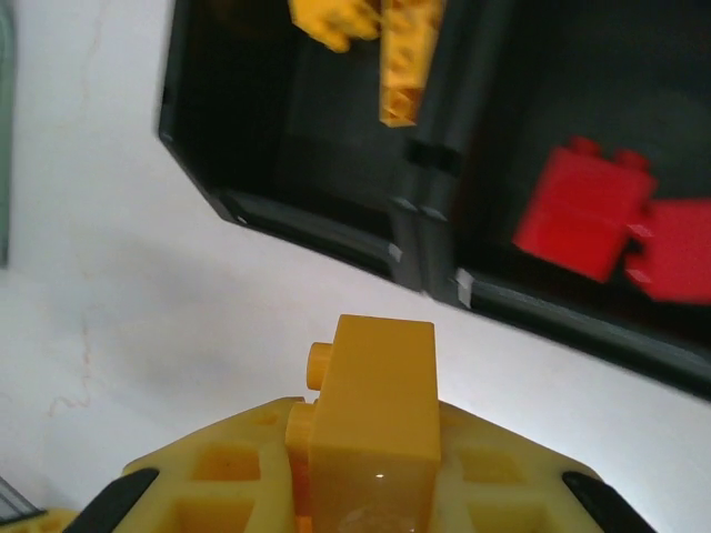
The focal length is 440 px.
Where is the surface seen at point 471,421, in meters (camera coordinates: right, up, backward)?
(0.022, -0.029, -0.081)

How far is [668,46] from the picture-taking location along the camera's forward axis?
16.1 centimetres

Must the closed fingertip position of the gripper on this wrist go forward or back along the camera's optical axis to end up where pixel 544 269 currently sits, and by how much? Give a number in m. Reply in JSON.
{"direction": "forward", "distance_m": 0.073}

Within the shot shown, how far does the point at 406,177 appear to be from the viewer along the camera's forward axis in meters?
0.136

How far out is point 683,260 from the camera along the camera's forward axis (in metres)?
0.142

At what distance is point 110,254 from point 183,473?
0.314 m

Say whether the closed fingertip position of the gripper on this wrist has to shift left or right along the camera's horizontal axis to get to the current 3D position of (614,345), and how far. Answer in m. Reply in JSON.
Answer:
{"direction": "right", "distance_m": 0.090}

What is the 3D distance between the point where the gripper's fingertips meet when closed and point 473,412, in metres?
0.141

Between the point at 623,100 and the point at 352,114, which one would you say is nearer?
the point at 623,100

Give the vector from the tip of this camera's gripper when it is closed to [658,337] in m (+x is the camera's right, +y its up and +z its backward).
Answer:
(0.097, 0.011, -0.045)

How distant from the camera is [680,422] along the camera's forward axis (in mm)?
177

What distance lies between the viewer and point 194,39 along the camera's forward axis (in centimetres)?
17.5

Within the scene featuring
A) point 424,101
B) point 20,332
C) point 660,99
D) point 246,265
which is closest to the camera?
point 424,101

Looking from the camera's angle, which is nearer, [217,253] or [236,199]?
[236,199]

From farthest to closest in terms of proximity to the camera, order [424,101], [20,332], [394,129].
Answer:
1. [20,332]
2. [394,129]
3. [424,101]

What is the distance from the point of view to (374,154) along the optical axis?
220 millimetres

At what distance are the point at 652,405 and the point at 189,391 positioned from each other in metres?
0.275

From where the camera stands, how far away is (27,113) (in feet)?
1.169

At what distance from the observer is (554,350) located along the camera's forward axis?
0.195m

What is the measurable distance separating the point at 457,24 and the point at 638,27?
0.302 feet

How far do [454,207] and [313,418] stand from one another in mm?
85

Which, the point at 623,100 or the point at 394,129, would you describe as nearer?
the point at 623,100

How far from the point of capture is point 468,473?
7.2 cm

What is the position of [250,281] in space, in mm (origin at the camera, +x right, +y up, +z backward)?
(-64, -9, -270)

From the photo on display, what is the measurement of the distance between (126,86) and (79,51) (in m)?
0.057

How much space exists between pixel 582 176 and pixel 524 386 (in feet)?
0.334

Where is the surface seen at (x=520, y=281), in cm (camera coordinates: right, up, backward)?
(6.1, -0.5, -15.9)
